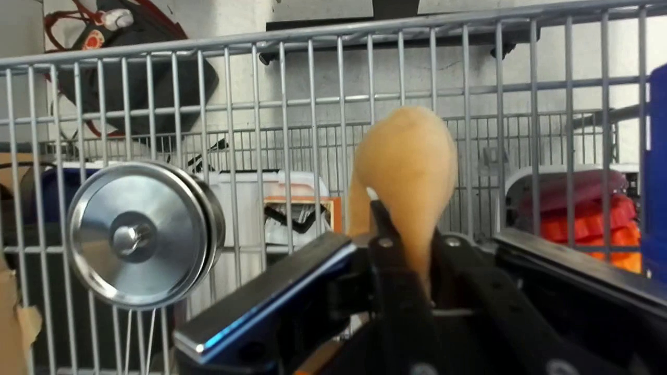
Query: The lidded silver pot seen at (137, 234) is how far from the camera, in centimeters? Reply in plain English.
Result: The estimated depth of the lidded silver pot seen at (137, 234) from the camera is 24.5 centimeters.
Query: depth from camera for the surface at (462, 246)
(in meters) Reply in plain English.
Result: The z-distance from the camera to the surface at (462, 246) is 0.127 meters.
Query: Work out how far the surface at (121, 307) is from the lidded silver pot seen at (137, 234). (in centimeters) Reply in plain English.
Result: A straight line from the surface at (121, 307) to the lidded silver pot seen at (137, 234) would be 5.0 centimeters long.
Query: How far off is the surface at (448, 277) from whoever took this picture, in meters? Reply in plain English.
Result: In this image, the depth of the surface at (448, 277) is roughly 0.116 meters.
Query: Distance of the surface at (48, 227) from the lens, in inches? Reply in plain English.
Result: Along the camera's viewing axis, the surface at (48, 227) is 12.5 inches out.
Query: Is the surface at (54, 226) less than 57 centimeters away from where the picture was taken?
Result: Yep
